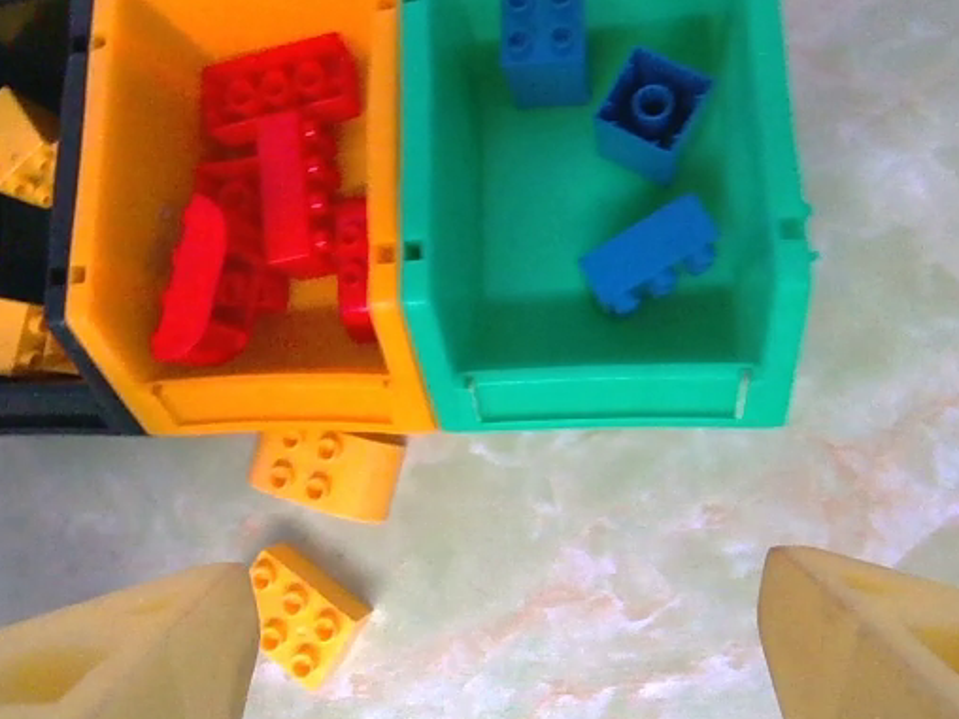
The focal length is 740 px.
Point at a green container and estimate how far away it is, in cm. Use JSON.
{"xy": [510, 193], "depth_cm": 30.7}
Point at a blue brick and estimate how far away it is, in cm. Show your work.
Location: (544, 33)
Edge pixels: (502, 48), (586, 43)
Span in the image = √((586 − 502)² + (48 − 43)²) = 84 px
Physical span ≈ 3.1 cm
Depth = focal length × physical span ÷ span in the image = 740 × 3.1 ÷ 84 = 27.3 cm
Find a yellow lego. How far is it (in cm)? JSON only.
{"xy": [312, 618], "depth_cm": 28.1}
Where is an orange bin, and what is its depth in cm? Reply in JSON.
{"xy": [178, 10], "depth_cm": 29.1}
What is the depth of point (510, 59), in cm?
27.5
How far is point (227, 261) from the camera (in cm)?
27.9
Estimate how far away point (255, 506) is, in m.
0.313
